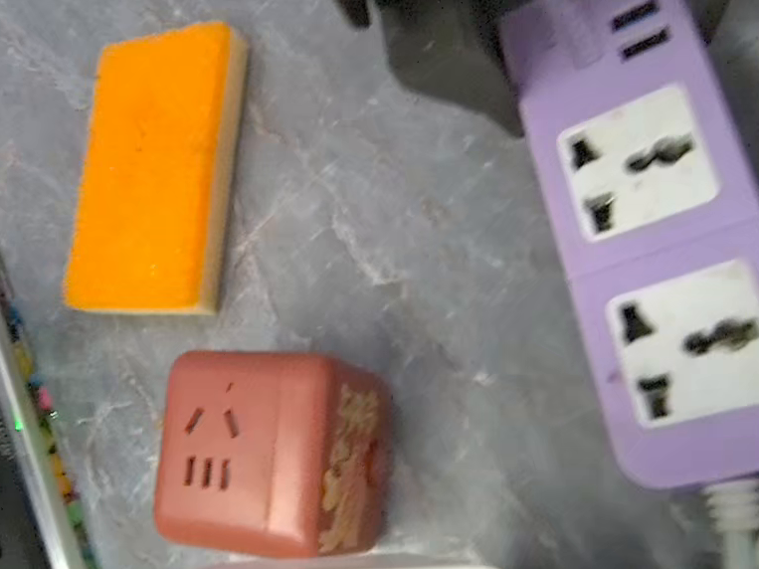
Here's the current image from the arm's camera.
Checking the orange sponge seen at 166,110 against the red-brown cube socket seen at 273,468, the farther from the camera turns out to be the orange sponge.
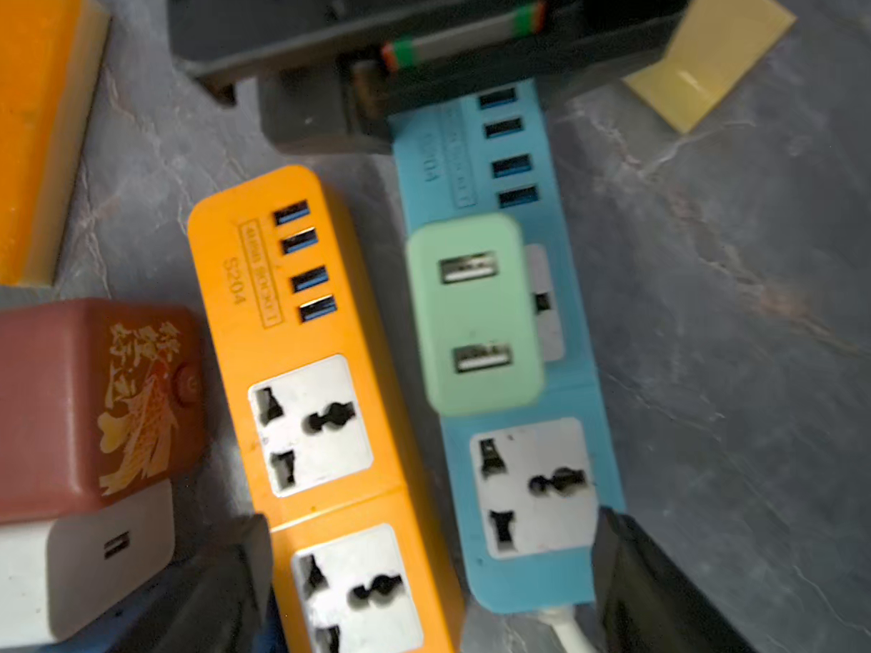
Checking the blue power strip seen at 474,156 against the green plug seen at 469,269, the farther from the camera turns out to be the blue power strip.
